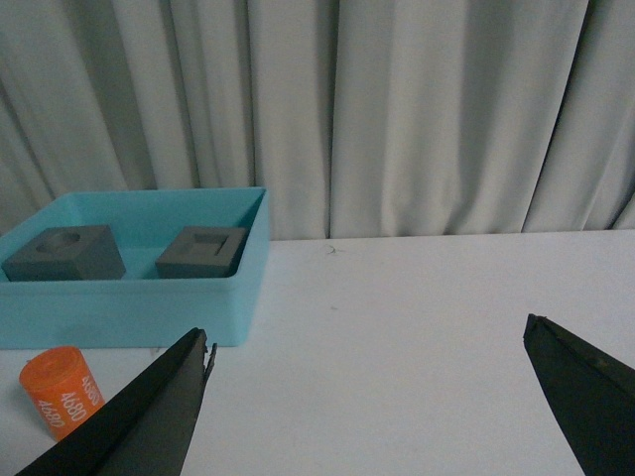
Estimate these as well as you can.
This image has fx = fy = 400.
Would the cylinder remain out ahead of the end effector after it moves 6 centimeters forward?
Yes.
Before approaching the cylinder, how far must I move horizontally and vertically to be lined up? Answer in a sentence.
The in-plane displacement between the gripper axis and the cylinder amounts to 21.9 centimeters to the left and 19.9 centimeters down.
